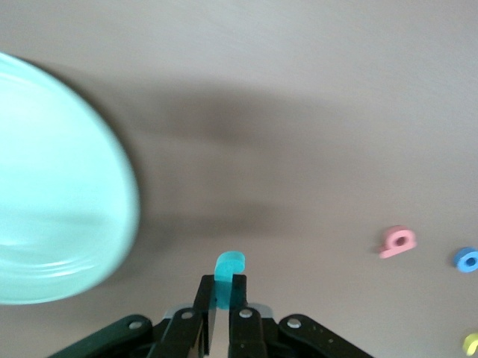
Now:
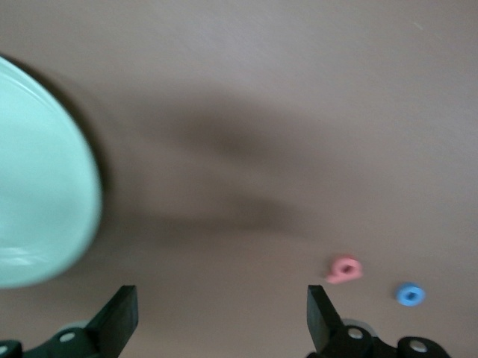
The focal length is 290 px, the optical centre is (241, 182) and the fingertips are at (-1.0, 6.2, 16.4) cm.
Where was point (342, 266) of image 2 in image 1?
[395, 238]
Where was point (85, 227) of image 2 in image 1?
[124, 231]
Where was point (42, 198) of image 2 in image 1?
[74, 209]
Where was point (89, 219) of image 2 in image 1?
[127, 222]
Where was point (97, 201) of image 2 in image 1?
[134, 203]
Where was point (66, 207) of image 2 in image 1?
[99, 216]
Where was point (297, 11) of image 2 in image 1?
out of view
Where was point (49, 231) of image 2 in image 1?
[86, 241]
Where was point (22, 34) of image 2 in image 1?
[28, 28]
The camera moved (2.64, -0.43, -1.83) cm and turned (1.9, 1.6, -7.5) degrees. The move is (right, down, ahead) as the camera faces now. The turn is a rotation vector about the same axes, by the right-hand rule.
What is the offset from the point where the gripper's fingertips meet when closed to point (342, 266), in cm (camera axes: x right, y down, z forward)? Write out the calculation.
Match in image 1: (395, 238)
Lens distortion: small
With the camera's turn undone = (395, 238) rotated by (-1.9, -1.6, 7.5) degrees = (377, 266)
Parallax in x = 377 - 342 = 35 px
Pixels from centre = 377 - 241 = 136 px
Depth = (focal length × move right - pixels from centre × move ahead) / parallax = (290 × 2.64 - 136 × (-1.83)) / 35 = (765.6 - (-248.88)) / 35 = 1014.48 / 35 = 29.0 cm
Right of the camera = (x - centre x) × depth / focal length = (342 - 241) × 29.0 / 290 = 10.1 cm
Down from the camera = (y - centre y) × depth / focal length = (266 - 182) × 29.0 / 290 = 8.4 cm
Offset = (right, down, depth) - fingertips = (10.1, 8.4, 29.0) - (-1.0, 6.2, 16.4) = (11.1, 2.2, 12.6) cm
Between the fingers? no
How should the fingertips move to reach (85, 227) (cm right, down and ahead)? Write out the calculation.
Match in image 1: (124, 231)
Lens distortion: small
With the camera's turn undone = (124, 231) rotated by (-1.9, -1.6, 7.5) degrees = (108, 225)
Parallax in x = 108 - 85 = 23 px
Pixels from centre = 108 - 241 = -133 px
Depth = (focal length × move right - pixels from centre × move ahead) / parallax = (290 × 2.64 - (-133) × (-1.83)) / 23 = (765.6 - 243.39) / 23 = 522.21 / 23 = 22.7 cm
Right of the camera = (x - centre x) × depth / focal length = (85 - 241) × 22.7 / 290 = -12.2 cm
Down from the camera = (y - centre y) × depth / focal length = (227 - 182) × 22.7 / 290 = 3.5 cm
Offset = (right, down, depth) - fingertips = (-12.2, 3.5, 22.7) - (-1.0, 6.2, 16.4) = (-11.2, -2.7, 6.3) cm
Between the fingers? no
